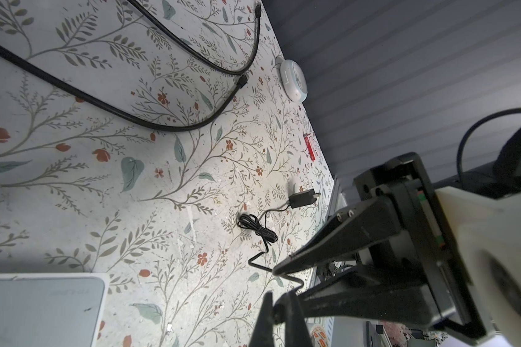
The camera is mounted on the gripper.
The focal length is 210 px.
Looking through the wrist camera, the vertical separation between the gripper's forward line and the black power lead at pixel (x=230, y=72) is 4 inches up.
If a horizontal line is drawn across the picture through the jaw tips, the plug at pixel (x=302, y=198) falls above it.
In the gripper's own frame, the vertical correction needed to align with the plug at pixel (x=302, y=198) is 5 inches down.
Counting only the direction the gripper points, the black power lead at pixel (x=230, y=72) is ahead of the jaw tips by 14 inches.
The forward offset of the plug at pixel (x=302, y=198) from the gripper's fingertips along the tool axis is 13 inches.
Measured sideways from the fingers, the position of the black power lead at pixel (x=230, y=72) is 3 inches left.
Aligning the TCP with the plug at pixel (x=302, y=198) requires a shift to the right.
